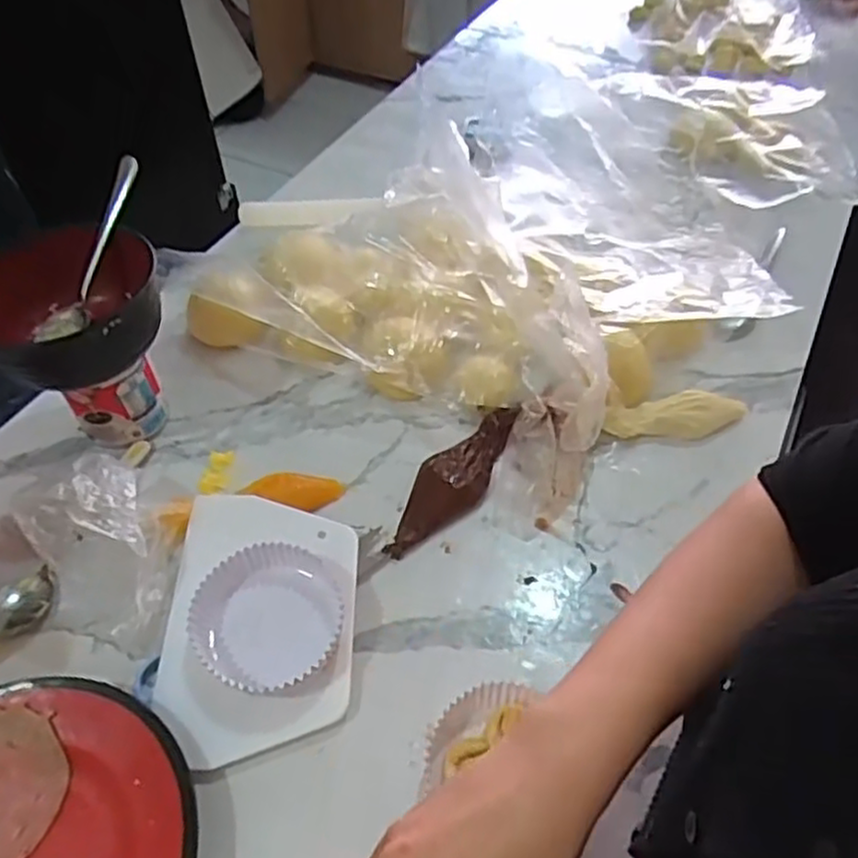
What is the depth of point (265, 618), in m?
0.470
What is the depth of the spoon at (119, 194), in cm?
55.8
